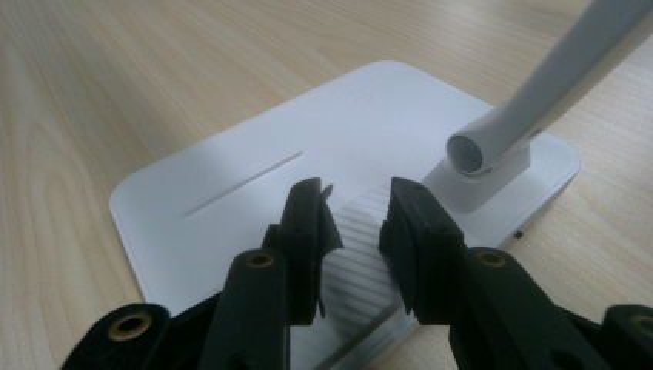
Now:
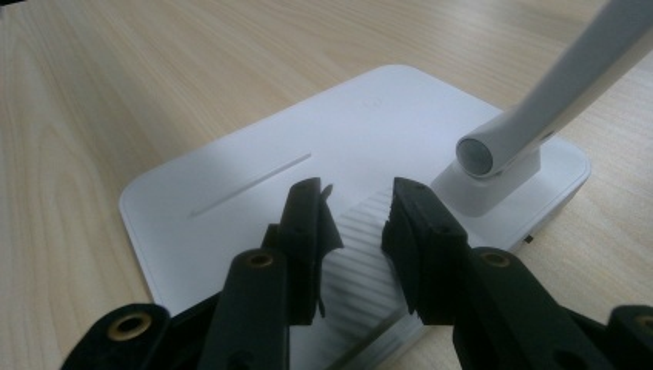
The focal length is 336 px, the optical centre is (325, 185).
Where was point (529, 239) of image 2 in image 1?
[518, 235]
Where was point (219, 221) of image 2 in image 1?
[211, 220]
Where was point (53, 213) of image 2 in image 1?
[43, 213]
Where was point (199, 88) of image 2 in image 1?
[190, 85]
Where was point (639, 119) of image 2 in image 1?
[628, 114]
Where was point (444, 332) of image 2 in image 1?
[435, 328]
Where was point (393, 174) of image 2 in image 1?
[388, 173]
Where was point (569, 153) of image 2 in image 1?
[558, 149]
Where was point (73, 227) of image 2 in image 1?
[63, 227]
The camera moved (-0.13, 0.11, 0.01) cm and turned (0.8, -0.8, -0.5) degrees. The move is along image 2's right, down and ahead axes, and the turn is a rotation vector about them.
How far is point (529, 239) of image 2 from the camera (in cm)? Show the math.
Match in image 1: (518, 235)
Lens distortion: small
With the camera's turn undone = (518, 235) rotated by (-0.8, 0.8, 0.5) degrees = (524, 242)
Disparity in x = 524 - 529 = -5 px, too small to triangulate
Depth: about 12.7 cm
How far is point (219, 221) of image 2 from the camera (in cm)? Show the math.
Match in image 1: (211, 220)
Lens distortion: small
With the camera's turn undone = (211, 220) rotated by (-0.8, 0.8, 0.5) degrees = (216, 224)
Disparity in x = 216 - 219 = -3 px, too small to triangulate
Depth: about 12.8 cm
